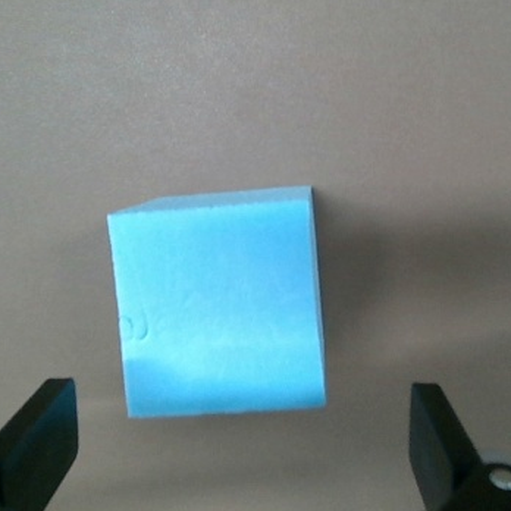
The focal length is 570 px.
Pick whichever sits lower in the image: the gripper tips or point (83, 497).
point (83, 497)
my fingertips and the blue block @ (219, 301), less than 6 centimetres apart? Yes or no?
yes
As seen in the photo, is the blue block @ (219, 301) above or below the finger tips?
above
